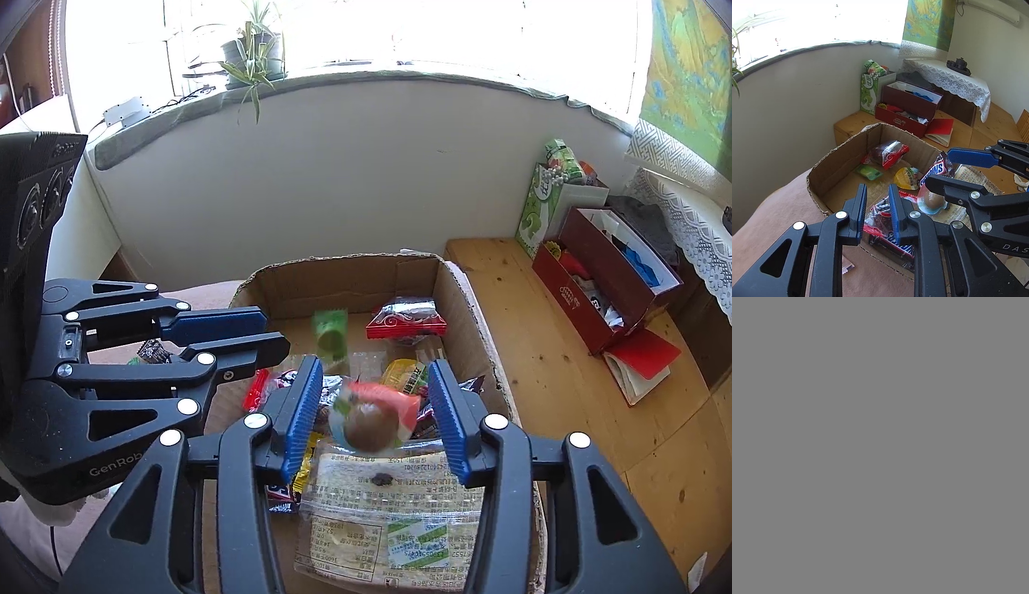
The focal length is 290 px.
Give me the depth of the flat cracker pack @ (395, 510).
As far as I can tell, the flat cracker pack @ (395, 510) is 11 centimeters from the camera.
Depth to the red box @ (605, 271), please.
The scene depth at the red box @ (605, 271) is 48 centimeters.
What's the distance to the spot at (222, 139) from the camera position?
Relative to the camera, the spot at (222, 139) sits at a depth of 51 centimeters.
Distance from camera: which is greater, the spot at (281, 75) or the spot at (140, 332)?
Between the spot at (140, 332) and the spot at (281, 75), the one that lies farther from the camera is the spot at (281, 75).
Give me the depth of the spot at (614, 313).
The depth of the spot at (614, 313) is 46 centimeters.
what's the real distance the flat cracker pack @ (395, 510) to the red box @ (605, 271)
The Euclidean distance from the flat cracker pack @ (395, 510) to the red box @ (605, 271) measures 64 centimeters.
